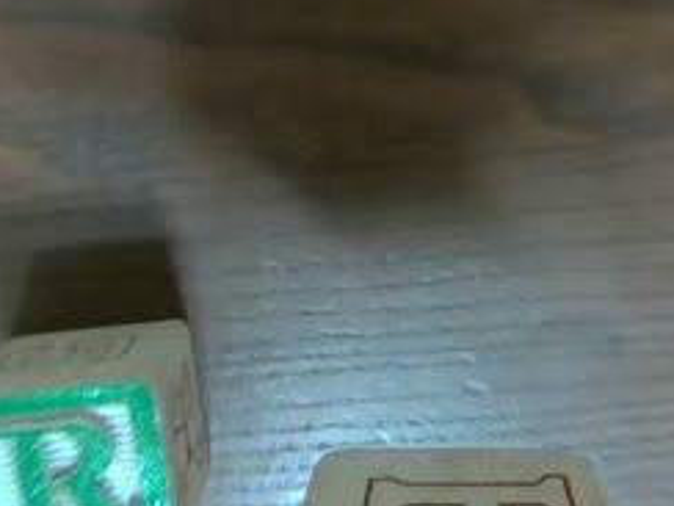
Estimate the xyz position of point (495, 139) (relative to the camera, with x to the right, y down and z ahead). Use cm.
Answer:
(2.7, -1.9, 14.9)

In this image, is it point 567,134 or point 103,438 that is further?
point 567,134

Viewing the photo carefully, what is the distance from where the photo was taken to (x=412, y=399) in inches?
6.20

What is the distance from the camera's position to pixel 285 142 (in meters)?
0.15

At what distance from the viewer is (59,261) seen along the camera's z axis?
15.3 cm

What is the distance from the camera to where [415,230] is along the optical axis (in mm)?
152

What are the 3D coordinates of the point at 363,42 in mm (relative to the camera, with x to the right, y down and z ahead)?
(5, -34, 146)

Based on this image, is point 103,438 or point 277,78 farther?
point 277,78

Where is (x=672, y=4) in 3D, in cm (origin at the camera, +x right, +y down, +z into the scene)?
(5.6, -4.1, 14.4)

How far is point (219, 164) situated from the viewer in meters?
0.15

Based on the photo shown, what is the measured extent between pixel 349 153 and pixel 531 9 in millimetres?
38

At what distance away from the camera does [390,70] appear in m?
0.15

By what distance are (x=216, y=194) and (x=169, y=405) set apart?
0.119 ft

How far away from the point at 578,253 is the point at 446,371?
1.22 inches

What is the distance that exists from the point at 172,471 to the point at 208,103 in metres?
0.06

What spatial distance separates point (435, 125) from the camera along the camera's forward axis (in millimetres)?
148

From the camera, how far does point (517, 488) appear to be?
8.5cm

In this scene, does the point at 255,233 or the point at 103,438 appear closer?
the point at 103,438

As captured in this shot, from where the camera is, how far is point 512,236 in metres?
0.15

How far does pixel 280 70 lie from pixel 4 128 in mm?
45

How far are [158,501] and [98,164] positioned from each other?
55 mm
